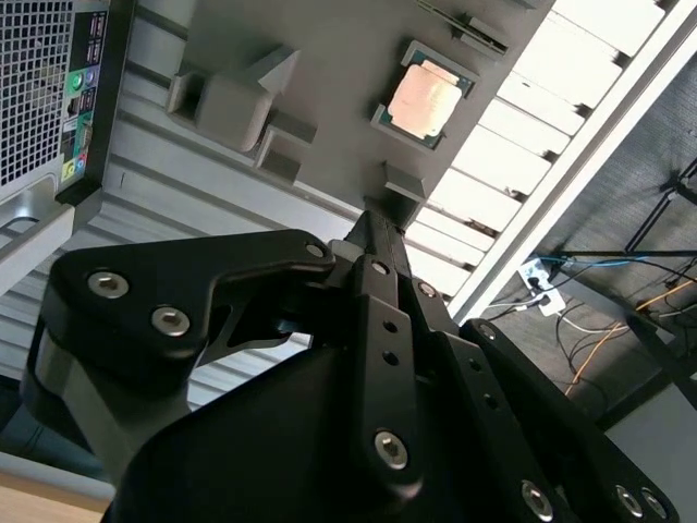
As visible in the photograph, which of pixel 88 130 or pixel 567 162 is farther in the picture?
pixel 567 162

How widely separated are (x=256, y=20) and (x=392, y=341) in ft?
0.945

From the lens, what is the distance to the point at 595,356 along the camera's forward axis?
1.556m

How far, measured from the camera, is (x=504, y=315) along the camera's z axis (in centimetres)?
147.2

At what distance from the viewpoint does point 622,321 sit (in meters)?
1.424

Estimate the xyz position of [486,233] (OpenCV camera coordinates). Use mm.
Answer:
(125, -23, 388)

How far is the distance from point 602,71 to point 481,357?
1.012ft

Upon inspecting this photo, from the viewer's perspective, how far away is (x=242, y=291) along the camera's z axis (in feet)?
0.311

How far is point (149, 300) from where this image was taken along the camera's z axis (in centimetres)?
7.4

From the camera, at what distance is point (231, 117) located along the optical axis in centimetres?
19.6

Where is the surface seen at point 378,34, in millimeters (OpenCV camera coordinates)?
(22, -157, 299)

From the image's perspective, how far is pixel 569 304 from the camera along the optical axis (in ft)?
4.724

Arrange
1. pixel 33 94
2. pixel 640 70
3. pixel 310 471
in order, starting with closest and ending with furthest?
pixel 310 471
pixel 33 94
pixel 640 70

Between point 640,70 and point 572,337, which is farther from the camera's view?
point 572,337

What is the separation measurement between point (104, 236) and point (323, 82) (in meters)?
0.254

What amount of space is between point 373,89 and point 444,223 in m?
0.132

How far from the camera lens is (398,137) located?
324 millimetres
